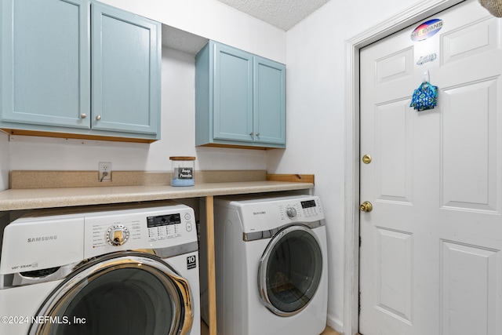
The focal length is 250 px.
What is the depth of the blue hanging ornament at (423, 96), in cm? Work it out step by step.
Endpoints: (424, 81), (423, 110)
Real size ≈ 16.6 cm
Size in the image = √((424 - 423)² + (110 - 81)²) = 29 px
Depth = focal length × real size / size in the image = 250 × 16.6 / 29 = 143.1 cm
